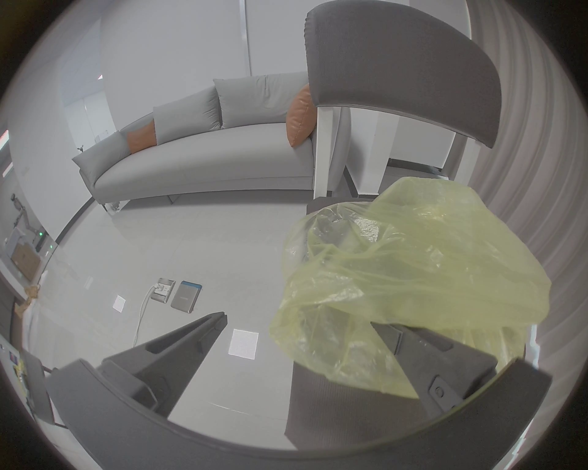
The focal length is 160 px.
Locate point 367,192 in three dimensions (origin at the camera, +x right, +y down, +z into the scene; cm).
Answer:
(45.5, -27.0, 91.3)

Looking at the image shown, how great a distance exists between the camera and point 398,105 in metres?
0.168

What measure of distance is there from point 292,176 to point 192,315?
815 millimetres

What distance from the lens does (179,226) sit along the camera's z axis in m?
0.906

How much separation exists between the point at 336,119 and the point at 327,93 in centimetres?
52.4

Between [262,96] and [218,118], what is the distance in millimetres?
420

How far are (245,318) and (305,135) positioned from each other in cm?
80.8

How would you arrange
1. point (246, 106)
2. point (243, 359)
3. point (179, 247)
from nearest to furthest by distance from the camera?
point (243, 359) < point (179, 247) < point (246, 106)

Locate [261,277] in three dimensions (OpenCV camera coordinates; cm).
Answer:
(-14.3, 18.1, 66.4)

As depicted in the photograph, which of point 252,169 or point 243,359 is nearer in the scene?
point 243,359

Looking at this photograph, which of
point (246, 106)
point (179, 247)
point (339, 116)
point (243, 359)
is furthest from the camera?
point (246, 106)

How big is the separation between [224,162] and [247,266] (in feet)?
1.831

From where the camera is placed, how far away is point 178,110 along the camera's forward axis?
0.893 meters

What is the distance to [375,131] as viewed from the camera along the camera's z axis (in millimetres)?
647

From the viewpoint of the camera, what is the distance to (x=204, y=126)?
3.278 ft

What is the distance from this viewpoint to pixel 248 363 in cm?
43.7

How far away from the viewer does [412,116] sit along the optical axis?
177 millimetres

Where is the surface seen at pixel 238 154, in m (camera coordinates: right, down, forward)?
(-0.289, -0.420, 0.732)

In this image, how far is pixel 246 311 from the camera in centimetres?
56.6

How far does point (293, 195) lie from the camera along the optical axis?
1070 mm

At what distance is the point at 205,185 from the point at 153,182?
0.430m

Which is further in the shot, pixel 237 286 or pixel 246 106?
pixel 246 106

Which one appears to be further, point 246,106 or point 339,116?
point 246,106
